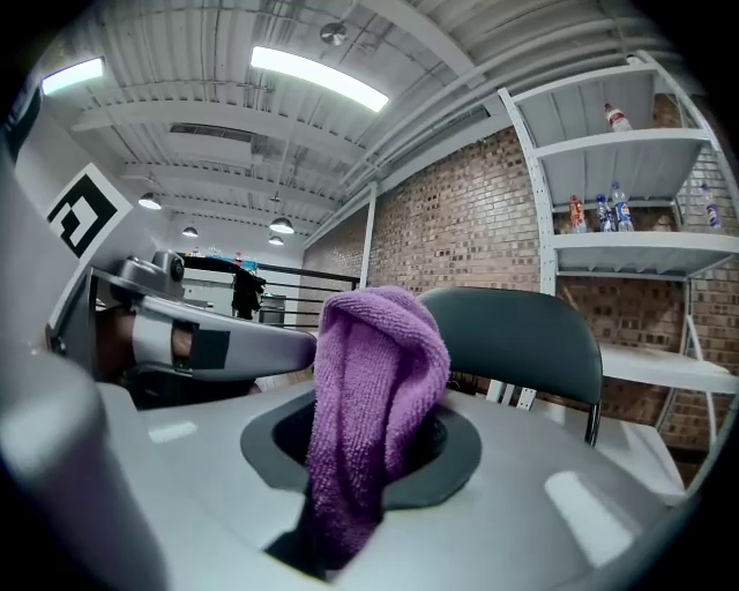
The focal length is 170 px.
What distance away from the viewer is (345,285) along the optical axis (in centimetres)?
269.9

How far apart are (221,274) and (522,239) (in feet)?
5.410

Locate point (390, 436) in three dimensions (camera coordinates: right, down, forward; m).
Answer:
(0.010, 0.062, 0.062)

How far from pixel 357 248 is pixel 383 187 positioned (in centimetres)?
112.5

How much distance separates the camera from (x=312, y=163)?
8.446 feet

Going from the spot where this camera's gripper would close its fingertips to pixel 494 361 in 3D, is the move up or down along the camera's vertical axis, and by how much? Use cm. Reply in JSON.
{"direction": "down", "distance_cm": 6.9}

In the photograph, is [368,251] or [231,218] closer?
[368,251]

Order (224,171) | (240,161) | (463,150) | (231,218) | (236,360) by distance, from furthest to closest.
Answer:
1. (231,218)
2. (224,171)
3. (240,161)
4. (463,150)
5. (236,360)

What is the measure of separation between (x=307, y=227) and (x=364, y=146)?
143.14 inches

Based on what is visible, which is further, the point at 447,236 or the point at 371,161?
the point at 371,161

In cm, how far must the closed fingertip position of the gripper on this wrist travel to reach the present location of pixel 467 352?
26.6

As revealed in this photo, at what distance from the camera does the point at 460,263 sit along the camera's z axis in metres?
1.430

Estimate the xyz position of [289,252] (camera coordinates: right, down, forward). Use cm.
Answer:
(-262.4, -134.7, 556.3)

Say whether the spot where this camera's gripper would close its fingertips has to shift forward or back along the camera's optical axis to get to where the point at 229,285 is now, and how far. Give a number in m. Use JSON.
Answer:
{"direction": "forward", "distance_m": 0.270}

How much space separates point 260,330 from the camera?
0.091m

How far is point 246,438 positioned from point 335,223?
4.521 meters

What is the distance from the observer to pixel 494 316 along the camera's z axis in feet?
0.926

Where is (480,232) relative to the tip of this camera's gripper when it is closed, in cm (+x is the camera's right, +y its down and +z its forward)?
(96.3, -55.1, 116.6)

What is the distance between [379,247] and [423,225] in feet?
2.643

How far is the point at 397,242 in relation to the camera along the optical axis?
217.5 cm

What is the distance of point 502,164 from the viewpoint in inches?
41.80

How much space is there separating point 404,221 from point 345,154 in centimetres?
132.2

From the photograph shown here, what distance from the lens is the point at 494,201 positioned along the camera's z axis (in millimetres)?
1159

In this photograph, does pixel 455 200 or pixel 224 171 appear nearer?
pixel 455 200

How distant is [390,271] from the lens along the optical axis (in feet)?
7.345

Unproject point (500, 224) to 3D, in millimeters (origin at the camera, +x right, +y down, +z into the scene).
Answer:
(1053, -532, 1130)

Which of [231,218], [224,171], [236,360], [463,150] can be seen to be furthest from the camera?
[231,218]
